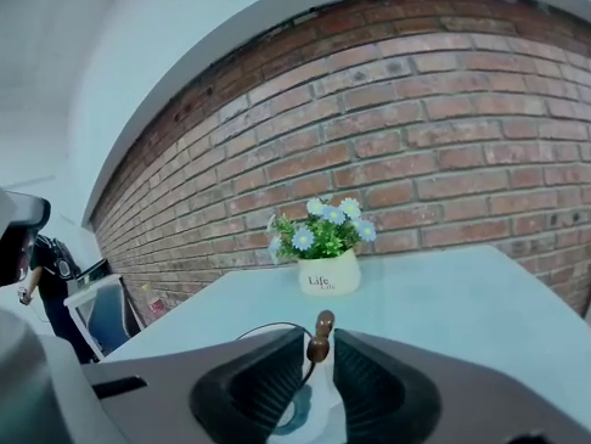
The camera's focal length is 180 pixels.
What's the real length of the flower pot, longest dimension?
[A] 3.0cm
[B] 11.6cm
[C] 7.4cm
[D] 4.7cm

B

